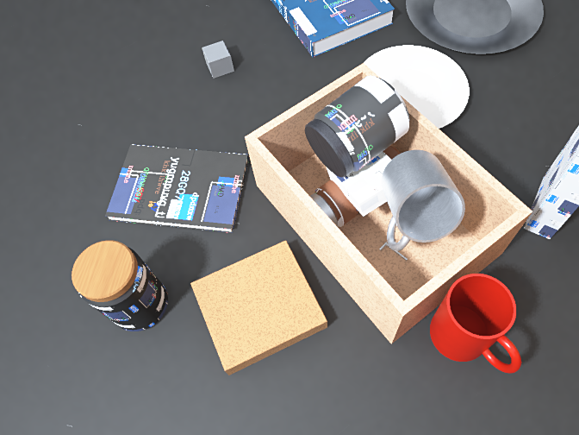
the point at 239,340 vs the point at 531,2 farther: the point at 531,2
Distance (the mug located at 479,317, the jar located at 357,126): 288 millimeters
the jar located at 357,126 distance to camera: 594 millimeters
depth of the mug located at 479,317: 642 millimeters
front-most of the point at 127,158, the point at 333,267: the point at 333,267
farthest of the point at 457,349 and the point at 309,157: the point at 309,157
the point at 277,138 camera range: 686 millimeters
3D distance between the point at 309,157 and the point at 457,349: 351 millimeters
